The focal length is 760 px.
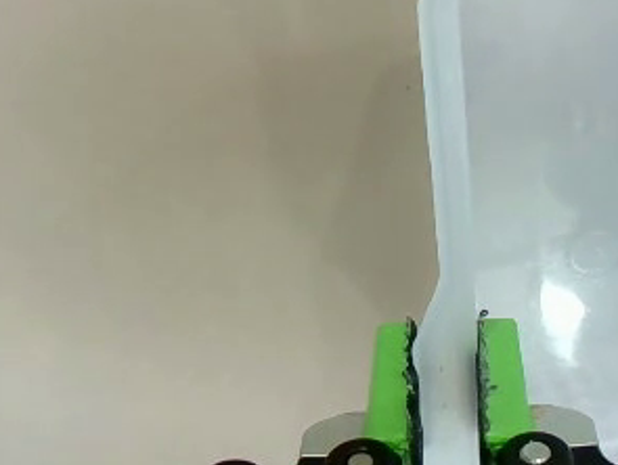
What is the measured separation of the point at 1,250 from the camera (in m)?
0.26

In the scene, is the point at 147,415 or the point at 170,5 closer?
the point at 170,5

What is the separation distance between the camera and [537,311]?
8.79 inches

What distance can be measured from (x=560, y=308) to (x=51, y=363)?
19.4 centimetres

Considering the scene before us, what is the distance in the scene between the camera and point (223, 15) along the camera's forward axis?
0.22 metres

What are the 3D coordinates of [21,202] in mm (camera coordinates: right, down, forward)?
(-100, -9, 253)

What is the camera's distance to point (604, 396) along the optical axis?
24.0cm

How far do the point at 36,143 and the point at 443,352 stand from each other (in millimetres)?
163

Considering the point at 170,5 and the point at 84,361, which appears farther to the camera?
the point at 84,361

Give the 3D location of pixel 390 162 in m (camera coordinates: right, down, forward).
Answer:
(0.027, -0.023, 0.247)

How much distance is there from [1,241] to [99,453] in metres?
0.11

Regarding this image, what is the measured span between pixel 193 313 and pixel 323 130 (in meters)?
0.09

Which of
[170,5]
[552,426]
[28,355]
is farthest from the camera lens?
[28,355]

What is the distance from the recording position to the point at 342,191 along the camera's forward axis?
25.3 cm

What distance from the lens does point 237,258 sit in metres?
0.27

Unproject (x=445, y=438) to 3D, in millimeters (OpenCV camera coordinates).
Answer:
(25, 39, 139)

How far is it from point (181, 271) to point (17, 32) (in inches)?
3.91

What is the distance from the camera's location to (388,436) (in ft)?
0.37

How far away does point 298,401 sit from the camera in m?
0.30

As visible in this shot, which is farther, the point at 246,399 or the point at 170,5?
the point at 246,399

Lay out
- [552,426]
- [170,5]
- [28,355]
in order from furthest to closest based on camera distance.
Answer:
[28,355]
[170,5]
[552,426]

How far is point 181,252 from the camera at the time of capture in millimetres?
264

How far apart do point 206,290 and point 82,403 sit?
8.2 centimetres
